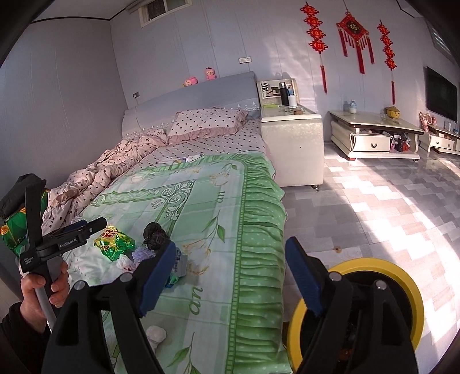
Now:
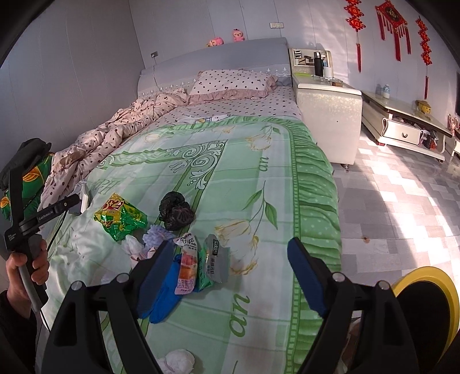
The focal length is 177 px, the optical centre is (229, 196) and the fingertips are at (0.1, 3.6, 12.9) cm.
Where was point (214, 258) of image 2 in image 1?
[177, 262]
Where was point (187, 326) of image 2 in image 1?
[161, 311]
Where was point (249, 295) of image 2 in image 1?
[202, 287]
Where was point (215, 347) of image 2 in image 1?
[179, 322]
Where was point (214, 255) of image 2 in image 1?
[177, 260]
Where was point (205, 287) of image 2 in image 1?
[173, 283]
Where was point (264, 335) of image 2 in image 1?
[212, 313]
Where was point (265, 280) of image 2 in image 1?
[214, 277]
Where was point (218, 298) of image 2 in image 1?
[182, 290]
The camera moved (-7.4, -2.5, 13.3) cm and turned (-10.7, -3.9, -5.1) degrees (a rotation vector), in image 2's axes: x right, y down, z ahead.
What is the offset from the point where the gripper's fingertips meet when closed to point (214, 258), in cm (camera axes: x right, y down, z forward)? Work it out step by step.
Match in image 1: (177, 262)
Lens distortion: too large to triangulate
Depth by eye ≈ 24.0 cm
Right of the camera ≈ -2.2 cm
Down from the camera ≈ 8.8 cm
From the fingertips = (right, down, depth) - fingertips = (-2.2, 8.8, 24.0) - (0.1, 3.6, 12.9) = (-2.3, 5.2, 11.1) cm
Between the fingers? no
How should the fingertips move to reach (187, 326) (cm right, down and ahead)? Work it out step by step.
Match in image 1: (161, 311)
Lens distortion: significant, but it mostly cancels in the depth
Corrected for the turn = (161, 311) rotated by (10.7, 3.9, 5.1) degrees = (173, 262)
Disparity in y = 262 - 326 = -64 px
Pixels from centre = 262 - 196 = 66 px
Depth = (focal length × move down - pixels from centre × move ahead) / disparity = (177 × (-2.5) - 66 × 13.3) / (-64) = (-442.5 - 877.8) / (-64) = -1320.3 / (-64) = 20.6 cm
Right of the camera ≈ -6.4 cm
Down from the camera ≈ 19.3 cm
From the fingertips = (right, down, depth) - fingertips = (-6.4, 19.3, 20.6) - (0.1, 3.6, 12.9) = (-6.5, 15.7, 7.7) cm
Between the fingers? no
